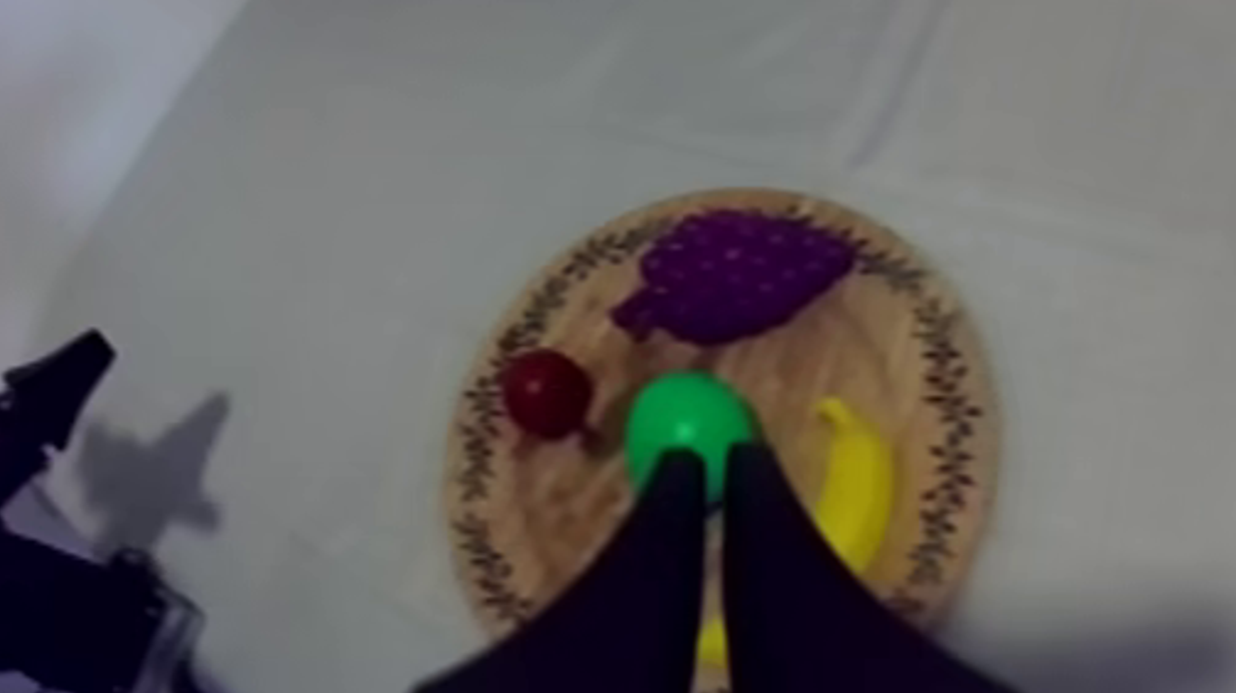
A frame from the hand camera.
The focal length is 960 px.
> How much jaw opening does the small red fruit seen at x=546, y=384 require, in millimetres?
About 50 millimetres.
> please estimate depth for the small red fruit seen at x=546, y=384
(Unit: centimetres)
Close to 49.2 centimetres.
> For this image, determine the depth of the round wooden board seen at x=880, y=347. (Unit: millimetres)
Roughly 486 millimetres from the viewpoint.
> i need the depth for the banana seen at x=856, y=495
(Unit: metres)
It's roughly 0.420 metres from the lens.
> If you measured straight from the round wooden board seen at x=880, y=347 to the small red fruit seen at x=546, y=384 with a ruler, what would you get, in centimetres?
That's roughly 17.5 centimetres.
